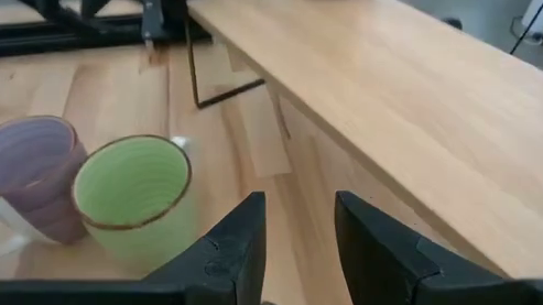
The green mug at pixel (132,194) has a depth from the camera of 31.1 cm.
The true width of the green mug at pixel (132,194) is 8.0 cm.
